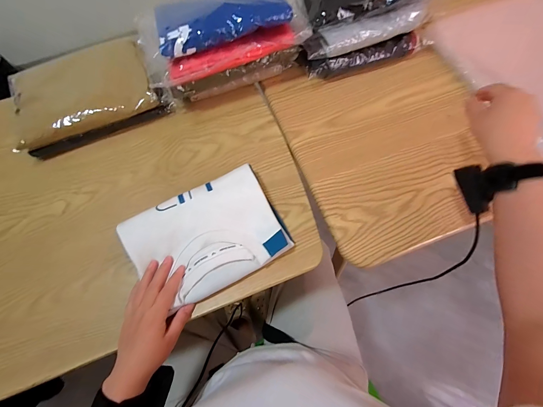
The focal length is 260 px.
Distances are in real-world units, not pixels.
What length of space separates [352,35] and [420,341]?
1.100 meters

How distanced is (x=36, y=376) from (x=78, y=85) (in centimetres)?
49.6

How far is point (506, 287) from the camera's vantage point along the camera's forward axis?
303mm

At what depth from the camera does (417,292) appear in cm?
106.2

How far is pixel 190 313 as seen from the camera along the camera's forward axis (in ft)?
1.283

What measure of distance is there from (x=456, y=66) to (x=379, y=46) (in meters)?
0.174

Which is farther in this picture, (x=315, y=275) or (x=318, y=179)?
(x=315, y=275)

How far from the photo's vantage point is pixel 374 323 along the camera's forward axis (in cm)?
101.4

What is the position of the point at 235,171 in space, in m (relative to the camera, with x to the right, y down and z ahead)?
(-0.060, -0.055, 0.437)

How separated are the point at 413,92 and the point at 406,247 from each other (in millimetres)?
327

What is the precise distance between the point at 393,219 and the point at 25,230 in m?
0.633

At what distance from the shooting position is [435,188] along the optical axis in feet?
1.458

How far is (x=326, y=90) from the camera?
53.9 centimetres

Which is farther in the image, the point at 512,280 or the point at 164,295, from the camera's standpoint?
the point at 164,295

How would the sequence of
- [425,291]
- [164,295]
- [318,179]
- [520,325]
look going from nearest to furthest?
[520,325] < [164,295] < [318,179] < [425,291]

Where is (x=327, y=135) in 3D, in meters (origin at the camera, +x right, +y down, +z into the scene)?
(0.107, -0.132, 0.496)

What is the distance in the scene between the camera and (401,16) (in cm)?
48.6

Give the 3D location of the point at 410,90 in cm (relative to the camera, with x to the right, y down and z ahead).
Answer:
(28.3, -23.0, 52.6)

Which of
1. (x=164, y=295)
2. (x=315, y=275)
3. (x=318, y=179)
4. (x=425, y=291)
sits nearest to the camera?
(x=164, y=295)

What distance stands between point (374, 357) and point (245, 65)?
1.081 meters

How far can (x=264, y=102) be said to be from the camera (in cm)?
54.4

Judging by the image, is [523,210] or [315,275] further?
[315,275]

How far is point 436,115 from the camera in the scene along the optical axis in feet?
1.654
